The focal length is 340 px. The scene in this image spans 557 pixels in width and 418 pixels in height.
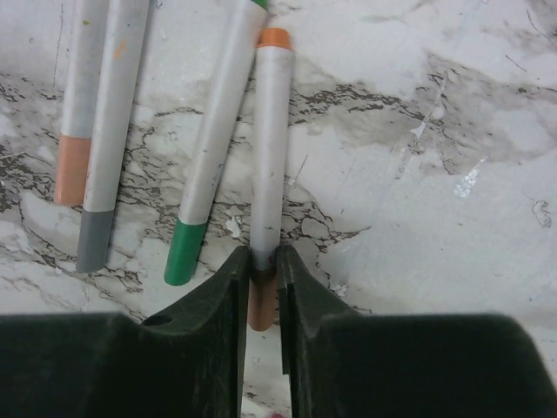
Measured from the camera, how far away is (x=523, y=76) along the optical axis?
0.410 feet

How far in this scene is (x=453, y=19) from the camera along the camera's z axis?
0.400 ft

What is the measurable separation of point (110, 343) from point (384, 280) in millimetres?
136

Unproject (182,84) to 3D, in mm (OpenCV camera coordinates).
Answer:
(-39, -51, 137)

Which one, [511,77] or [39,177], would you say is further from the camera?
[39,177]

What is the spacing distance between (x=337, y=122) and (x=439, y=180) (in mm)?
48

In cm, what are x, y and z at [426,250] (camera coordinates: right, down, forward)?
(6.3, 1.7, 14.6)

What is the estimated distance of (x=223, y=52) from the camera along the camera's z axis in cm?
12.7

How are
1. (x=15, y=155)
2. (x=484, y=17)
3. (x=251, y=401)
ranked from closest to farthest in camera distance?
(x=484, y=17)
(x=15, y=155)
(x=251, y=401)

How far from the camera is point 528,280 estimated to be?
14.6cm

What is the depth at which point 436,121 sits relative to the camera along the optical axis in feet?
0.43

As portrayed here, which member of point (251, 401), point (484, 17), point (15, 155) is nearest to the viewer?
point (484, 17)

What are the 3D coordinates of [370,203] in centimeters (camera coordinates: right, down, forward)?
(3.8, -0.3, 14.3)

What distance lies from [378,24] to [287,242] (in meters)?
0.09

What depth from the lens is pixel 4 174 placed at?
0.506 ft

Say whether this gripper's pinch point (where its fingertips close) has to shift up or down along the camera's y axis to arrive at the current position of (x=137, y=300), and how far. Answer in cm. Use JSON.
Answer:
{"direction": "down", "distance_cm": 2.6}

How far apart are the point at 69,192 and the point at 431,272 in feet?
0.52

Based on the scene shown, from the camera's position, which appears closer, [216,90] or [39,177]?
[216,90]

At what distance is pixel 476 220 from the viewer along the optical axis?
14.1 centimetres

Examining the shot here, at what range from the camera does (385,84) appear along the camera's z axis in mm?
130

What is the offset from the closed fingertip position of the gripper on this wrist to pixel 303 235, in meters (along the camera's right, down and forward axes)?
(0.017, -0.007, 0.000)

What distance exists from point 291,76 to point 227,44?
2.6 centimetres

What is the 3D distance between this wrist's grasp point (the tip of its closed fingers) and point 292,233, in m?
0.01

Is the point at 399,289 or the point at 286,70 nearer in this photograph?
the point at 286,70

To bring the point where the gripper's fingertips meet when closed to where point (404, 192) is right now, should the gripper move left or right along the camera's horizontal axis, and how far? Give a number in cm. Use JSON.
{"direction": "right", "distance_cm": 5.8}

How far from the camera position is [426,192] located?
139 millimetres
